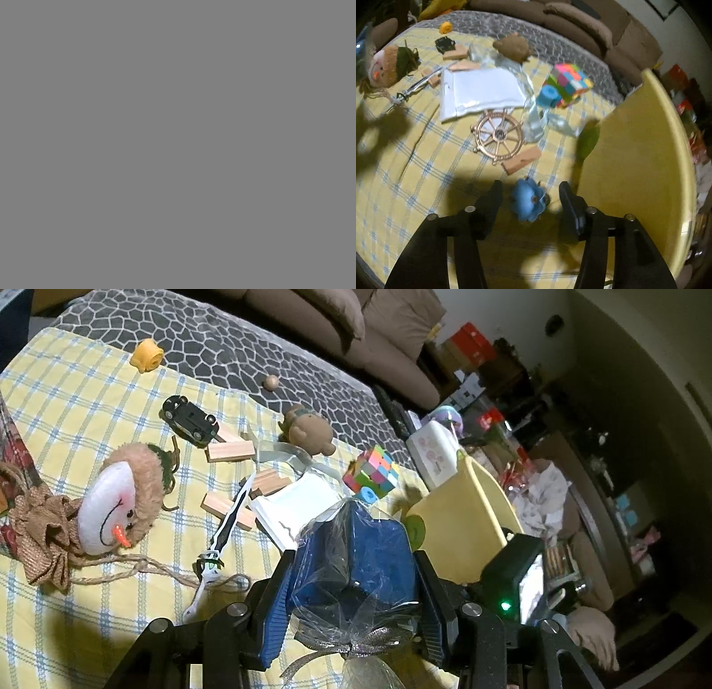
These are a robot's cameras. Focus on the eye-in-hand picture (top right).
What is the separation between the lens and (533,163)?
17.4cm

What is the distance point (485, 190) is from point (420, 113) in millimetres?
137

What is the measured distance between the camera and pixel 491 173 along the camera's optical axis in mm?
151

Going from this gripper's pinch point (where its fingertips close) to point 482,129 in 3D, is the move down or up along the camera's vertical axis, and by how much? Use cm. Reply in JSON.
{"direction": "up", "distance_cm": 6.0}

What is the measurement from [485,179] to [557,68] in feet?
0.614

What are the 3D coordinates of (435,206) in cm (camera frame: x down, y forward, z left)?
(6.4, 11.3, 10.4)

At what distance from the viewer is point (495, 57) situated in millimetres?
200

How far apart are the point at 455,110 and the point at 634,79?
1243 millimetres

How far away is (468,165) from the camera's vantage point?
14.4 centimetres

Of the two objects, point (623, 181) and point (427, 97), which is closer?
point (623, 181)

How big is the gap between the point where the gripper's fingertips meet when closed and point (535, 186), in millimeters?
5

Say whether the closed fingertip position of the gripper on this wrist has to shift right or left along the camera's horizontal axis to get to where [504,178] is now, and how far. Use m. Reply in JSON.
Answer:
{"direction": "left", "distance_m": 0.032}

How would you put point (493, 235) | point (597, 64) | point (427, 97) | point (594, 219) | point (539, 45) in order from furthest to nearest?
point (597, 64) > point (539, 45) > point (427, 97) > point (493, 235) > point (594, 219)

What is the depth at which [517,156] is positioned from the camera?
0.526 ft

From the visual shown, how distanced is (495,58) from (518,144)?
6.46 inches

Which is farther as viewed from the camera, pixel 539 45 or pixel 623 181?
pixel 539 45

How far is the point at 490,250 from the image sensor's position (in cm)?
11.7

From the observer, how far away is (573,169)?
0.623 ft

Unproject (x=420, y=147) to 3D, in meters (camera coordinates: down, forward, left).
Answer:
(0.000, 0.127, 0.134)

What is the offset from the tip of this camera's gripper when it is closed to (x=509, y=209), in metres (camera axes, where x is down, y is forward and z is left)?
(0.033, 0.014, 0.026)

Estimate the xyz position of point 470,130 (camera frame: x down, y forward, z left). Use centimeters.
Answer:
(-2.2, 15.9, 7.6)

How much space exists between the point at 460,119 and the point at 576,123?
7.20 inches

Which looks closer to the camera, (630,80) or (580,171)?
(580,171)

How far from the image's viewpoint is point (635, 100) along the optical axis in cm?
11.0

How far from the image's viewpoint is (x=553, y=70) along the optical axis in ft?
0.621

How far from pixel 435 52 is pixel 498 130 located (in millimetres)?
231

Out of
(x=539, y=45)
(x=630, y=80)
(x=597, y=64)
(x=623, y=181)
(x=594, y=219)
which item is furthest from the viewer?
(x=630, y=80)
